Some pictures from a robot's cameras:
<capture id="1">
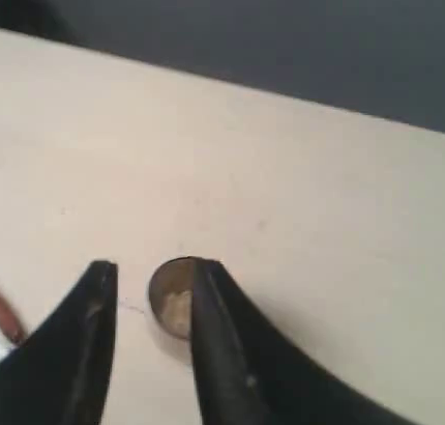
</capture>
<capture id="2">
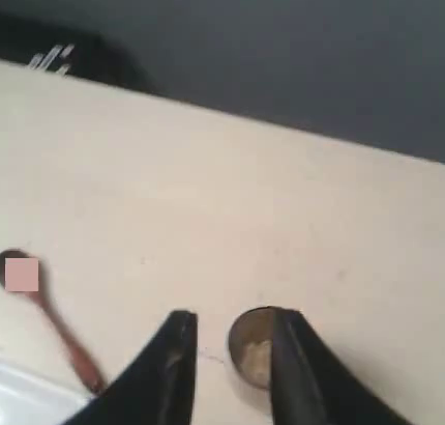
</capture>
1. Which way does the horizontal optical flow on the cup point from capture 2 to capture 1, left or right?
left
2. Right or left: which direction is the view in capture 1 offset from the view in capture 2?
right
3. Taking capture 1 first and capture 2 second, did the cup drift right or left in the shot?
right
